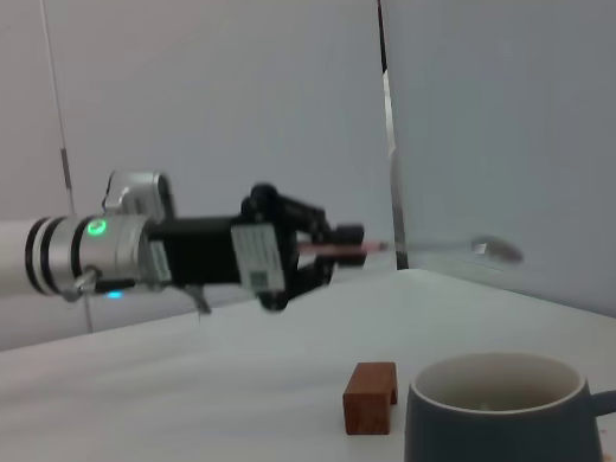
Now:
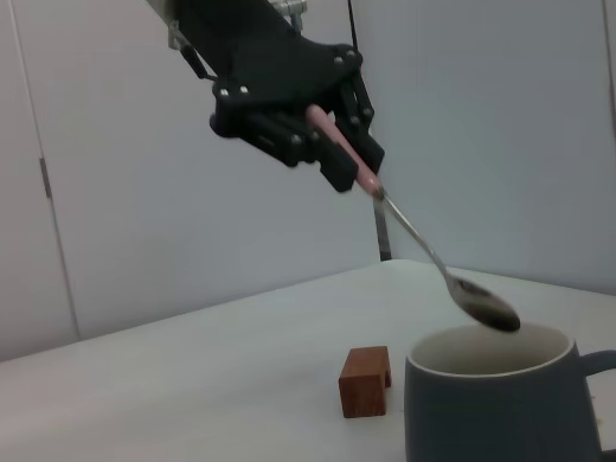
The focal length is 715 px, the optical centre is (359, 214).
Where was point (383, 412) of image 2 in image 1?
[386, 431]
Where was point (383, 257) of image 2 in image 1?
[399, 265]
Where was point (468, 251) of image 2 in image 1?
[485, 266]
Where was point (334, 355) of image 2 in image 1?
[344, 364]
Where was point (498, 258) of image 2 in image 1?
[515, 276]
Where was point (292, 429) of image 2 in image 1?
[292, 442]
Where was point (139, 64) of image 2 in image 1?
[165, 60]
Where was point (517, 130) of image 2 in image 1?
[542, 147]
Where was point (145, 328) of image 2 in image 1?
[156, 324]
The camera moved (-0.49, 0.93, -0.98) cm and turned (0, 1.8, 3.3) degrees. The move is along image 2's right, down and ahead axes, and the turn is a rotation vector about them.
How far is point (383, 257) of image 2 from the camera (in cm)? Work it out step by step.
Match in image 1: (399, 265)
Lens distortion: small
Corrected for the turn = (399, 265) rotated by (0, -1.8, -3.3) degrees = (379, 263)
Parallax in y = 263 - 257 = 6 px, too small to triangulate
Depth ≈ 104.7 cm
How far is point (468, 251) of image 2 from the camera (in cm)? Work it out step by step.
Match in image 1: (485, 266)
Lens distortion: small
Corrected for the turn = (485, 266) rotated by (0, -1.8, -3.3) degrees = (465, 259)
Parallax in y = 259 - 251 = 8 px, too small to triangulate
Depth ≈ 90.8 cm
